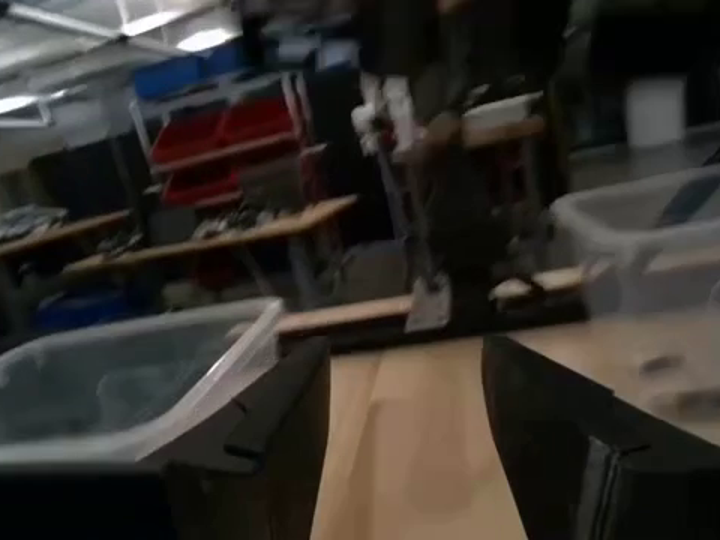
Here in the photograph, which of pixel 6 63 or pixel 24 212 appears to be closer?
pixel 24 212

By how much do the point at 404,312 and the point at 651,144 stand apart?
4.520 m

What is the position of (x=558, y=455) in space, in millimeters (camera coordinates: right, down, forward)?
(29, 27, 71)

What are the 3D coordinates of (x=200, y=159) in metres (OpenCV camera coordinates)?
(-1.087, -0.749, 3.284)

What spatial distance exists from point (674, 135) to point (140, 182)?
4.442 m

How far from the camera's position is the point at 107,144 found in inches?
146.60

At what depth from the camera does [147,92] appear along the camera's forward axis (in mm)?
3299

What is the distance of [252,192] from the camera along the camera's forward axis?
3.057 m

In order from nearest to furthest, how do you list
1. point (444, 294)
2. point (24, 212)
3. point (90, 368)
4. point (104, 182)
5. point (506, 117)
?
point (90, 368)
point (444, 294)
point (506, 117)
point (24, 212)
point (104, 182)

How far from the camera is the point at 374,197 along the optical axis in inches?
135.72

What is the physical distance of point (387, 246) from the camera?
362.6cm

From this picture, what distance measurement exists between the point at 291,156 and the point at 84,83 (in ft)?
6.844

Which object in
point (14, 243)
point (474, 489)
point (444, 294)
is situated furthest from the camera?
point (14, 243)

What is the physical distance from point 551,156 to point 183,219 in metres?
2.363

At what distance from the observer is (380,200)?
11.343 feet

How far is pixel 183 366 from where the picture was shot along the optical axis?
40.2 centimetres

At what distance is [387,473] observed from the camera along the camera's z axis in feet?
1.242

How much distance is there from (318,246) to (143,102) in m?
1.628

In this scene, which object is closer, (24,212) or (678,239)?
(678,239)

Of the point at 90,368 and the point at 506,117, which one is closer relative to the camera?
the point at 90,368

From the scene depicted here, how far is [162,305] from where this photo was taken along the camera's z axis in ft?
10.037

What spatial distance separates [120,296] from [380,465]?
2.853 meters

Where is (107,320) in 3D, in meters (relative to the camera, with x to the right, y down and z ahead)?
(-1.453, 0.289, 2.755)
